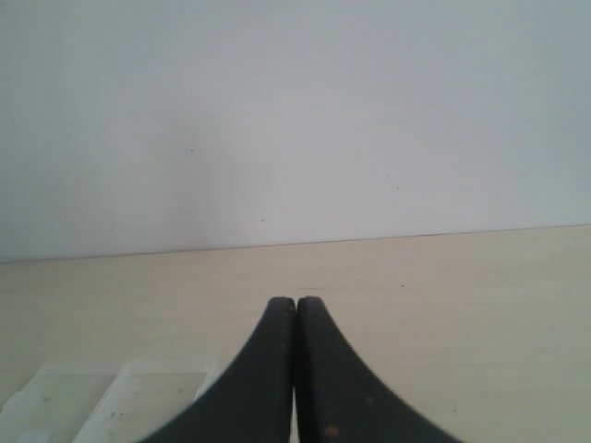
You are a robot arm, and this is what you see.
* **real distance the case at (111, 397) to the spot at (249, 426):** 43.2 cm
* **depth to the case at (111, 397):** 43.2 cm
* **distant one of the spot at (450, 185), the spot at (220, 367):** the spot at (450, 185)
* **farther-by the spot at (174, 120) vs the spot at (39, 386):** 18.2 cm
